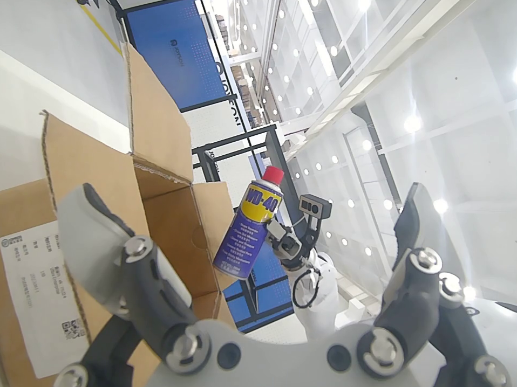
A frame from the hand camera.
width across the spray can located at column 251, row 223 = 5.8 centimetres
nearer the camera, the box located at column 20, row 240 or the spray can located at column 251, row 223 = The box
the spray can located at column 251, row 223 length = 20.0 centimetres
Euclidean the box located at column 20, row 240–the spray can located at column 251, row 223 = 28.6 centimetres
